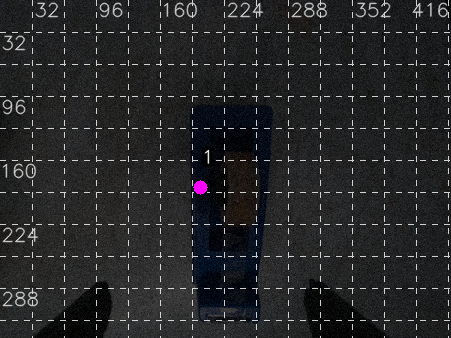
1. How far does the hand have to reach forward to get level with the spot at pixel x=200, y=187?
7.0 cm.
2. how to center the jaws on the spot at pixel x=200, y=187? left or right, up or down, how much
Left: 0.3 cm and up: 1.5 cm.
